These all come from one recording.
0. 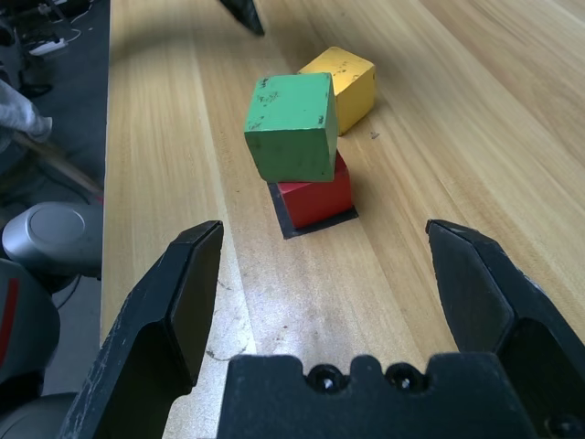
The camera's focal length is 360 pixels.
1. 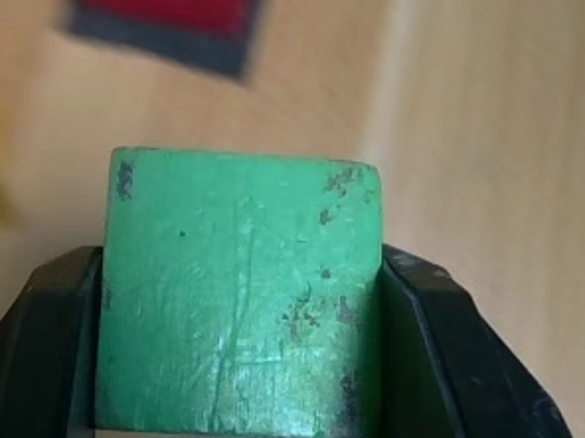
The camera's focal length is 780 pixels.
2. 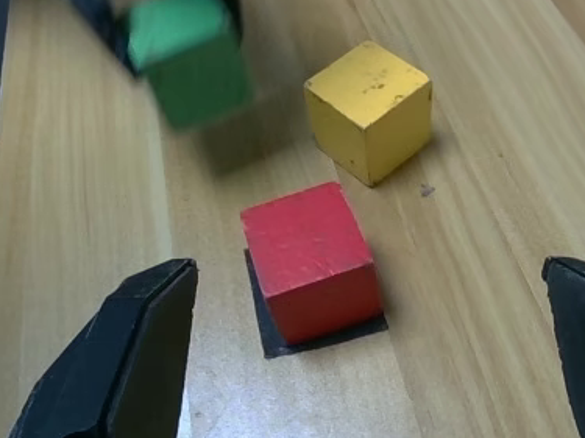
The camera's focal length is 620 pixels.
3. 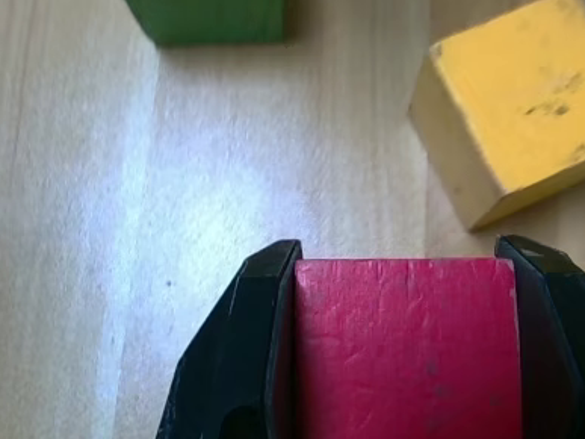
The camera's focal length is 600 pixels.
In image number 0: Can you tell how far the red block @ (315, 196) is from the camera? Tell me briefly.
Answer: The depth is 21.0 cm.
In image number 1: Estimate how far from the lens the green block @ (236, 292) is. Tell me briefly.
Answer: Roughly 10.7 cm from the viewpoint.
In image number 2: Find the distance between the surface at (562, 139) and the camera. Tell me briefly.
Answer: Its depth is about 27.4 cm.
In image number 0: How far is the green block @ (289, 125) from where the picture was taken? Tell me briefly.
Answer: The camera is 17.0 cm from the green block @ (289, 125).
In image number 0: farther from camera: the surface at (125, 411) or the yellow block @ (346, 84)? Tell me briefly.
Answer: The more distant is the yellow block @ (346, 84).
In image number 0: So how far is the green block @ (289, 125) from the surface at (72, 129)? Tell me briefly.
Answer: That's roughly 185.4 cm.
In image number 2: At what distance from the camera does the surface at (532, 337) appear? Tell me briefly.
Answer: It's roughly 22.0 cm from the lens.
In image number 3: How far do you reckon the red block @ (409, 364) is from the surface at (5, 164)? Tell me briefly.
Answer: About 13.2 cm apart.
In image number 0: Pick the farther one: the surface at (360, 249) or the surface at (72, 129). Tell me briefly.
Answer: The farther one is the surface at (72, 129).
